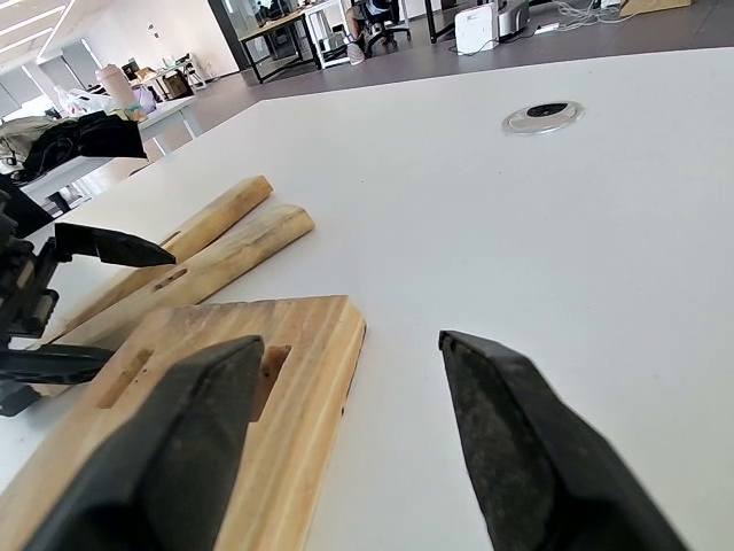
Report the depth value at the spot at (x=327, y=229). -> Somewhere near 25.9 cm.
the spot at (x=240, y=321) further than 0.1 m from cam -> Yes
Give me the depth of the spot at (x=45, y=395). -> I'd say 23.8 cm.
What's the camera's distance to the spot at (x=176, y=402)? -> That's 6.4 cm.
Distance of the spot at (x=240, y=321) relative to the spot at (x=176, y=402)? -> About 11.8 cm apart.
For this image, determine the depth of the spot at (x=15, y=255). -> The depth is 20.1 cm.
